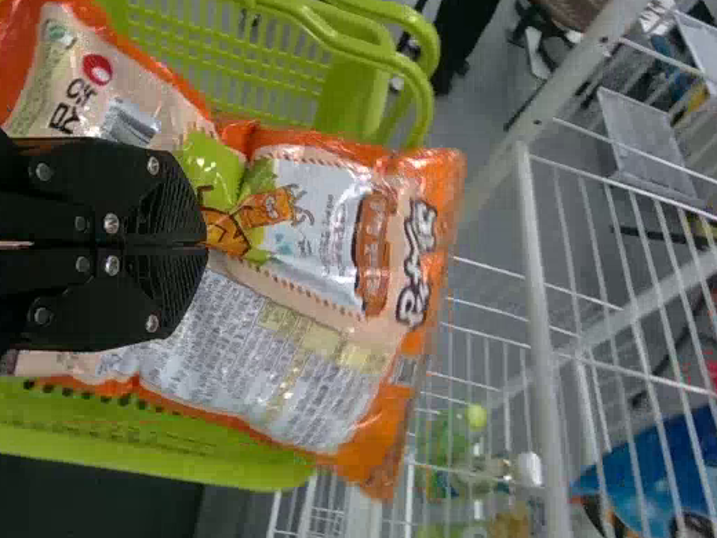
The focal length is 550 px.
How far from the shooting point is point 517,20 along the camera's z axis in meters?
2.52

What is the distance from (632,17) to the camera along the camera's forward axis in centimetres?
31.4

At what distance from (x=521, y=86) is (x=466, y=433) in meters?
1.89

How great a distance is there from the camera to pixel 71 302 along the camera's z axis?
119mm

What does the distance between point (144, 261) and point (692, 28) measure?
2284 mm

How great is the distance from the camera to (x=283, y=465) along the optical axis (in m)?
0.29

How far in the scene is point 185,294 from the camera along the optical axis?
0.17m

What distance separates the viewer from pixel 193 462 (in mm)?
279

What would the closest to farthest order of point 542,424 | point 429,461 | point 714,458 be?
point 542,424
point 714,458
point 429,461

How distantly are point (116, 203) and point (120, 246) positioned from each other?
11 mm

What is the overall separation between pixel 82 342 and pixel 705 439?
43.2 cm

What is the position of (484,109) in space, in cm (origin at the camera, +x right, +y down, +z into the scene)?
(49.3, -62.4, 207.1)

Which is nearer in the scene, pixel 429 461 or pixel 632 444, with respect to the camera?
pixel 632 444

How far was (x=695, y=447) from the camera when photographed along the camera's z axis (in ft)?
1.16

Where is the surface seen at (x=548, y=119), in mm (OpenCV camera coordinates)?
(140, -111, 390)

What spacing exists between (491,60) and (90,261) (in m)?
2.40

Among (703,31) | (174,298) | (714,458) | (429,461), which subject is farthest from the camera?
(703,31)

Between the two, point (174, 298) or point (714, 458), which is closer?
point (174, 298)

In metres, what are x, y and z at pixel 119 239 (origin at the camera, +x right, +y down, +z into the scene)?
(-0.057, -0.007, 0.133)

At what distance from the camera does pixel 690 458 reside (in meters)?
0.40

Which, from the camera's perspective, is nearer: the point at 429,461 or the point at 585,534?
the point at 585,534

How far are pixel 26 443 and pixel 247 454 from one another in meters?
0.10

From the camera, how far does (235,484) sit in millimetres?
282
